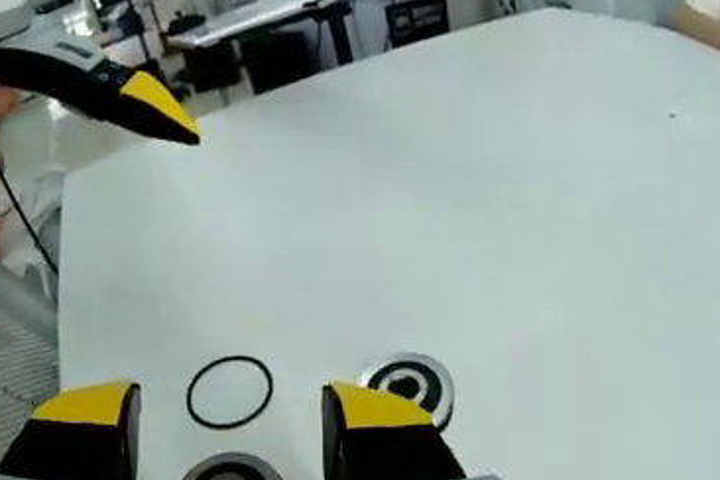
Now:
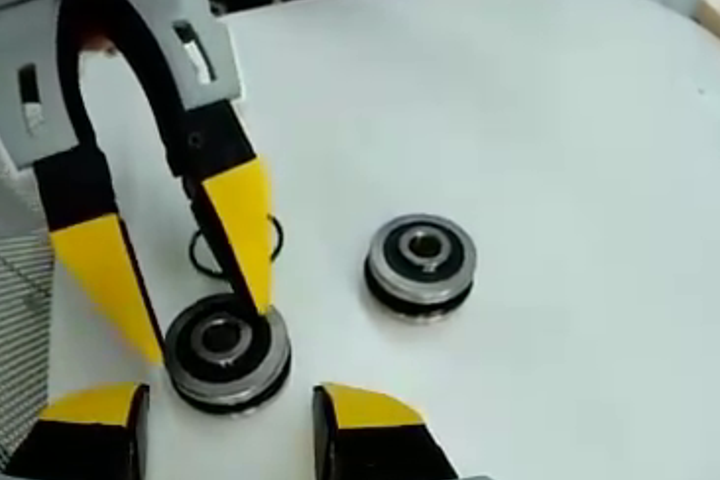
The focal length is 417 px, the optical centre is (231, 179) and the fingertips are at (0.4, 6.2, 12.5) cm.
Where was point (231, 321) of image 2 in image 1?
out of view
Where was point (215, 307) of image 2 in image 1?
[216, 469]
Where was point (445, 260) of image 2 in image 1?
[424, 396]
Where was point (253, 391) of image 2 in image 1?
out of view
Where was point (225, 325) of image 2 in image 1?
out of view
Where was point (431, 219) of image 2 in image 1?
[410, 354]
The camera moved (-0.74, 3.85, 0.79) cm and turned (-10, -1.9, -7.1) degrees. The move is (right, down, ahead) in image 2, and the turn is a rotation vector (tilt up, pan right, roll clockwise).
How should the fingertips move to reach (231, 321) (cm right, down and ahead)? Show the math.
Same point in image 1: out of view, so can't triangulate
Estimated depth ≈ 13.3 cm
Right of the camera ≈ 0.0 cm
Down from the camera ≈ 4.7 cm
Offset = (right, down, depth) - fingertips = (0.0, 4.7, 13.3) - (0.4, 6.2, 12.5) = (-0.4, -1.5, 0.8) cm
Would the fingertips close on that exact spot? maybe
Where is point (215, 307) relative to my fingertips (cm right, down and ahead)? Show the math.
Same point in image 1: (216, 469)
Lens distortion: too large to triangulate
Estimated depth ≈ 14.0 cm
Right of the camera ≈ -0.6 cm
Down from the camera ≈ 4.5 cm
Offset = (right, down, depth) - fingertips = (-0.6, 4.5, 14.0) - (0.4, 6.2, 12.5) = (-1.0, -1.7, 1.5) cm
Would the fingertips close on that exact spot? maybe
